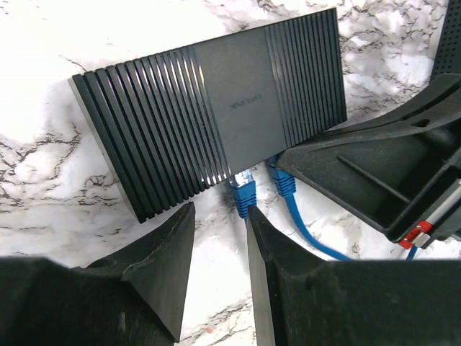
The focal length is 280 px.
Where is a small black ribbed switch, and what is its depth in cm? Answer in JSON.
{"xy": [216, 108], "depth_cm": 13.1}
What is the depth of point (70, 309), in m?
0.043
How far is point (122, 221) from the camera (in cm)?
14.8
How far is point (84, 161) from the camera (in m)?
0.132
